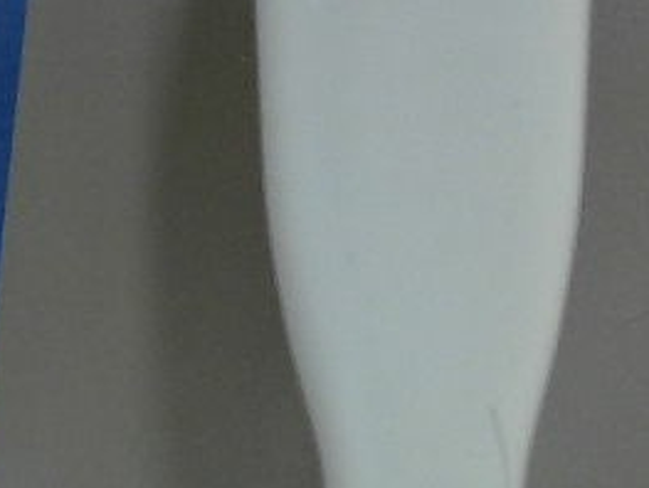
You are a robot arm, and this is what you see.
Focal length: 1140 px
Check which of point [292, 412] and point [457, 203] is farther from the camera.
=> point [292, 412]
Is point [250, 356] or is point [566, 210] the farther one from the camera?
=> point [250, 356]
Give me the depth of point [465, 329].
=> 13.8 cm
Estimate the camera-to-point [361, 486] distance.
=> 13.9 cm
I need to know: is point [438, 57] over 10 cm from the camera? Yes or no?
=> yes
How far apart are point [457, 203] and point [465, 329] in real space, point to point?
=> 1.5 cm
